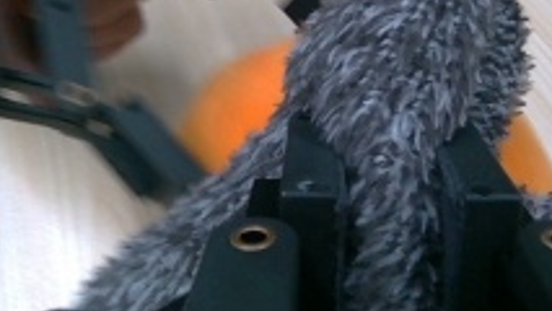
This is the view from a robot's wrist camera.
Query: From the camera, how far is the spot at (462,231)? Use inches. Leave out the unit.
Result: 2.8
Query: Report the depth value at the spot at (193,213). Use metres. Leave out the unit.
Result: 0.094
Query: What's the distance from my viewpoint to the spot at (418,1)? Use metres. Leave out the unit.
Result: 0.087
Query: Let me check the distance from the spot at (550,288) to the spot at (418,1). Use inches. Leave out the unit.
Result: 1.9
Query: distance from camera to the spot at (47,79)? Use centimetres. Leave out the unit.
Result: 14.1
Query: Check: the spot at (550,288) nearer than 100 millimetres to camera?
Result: yes
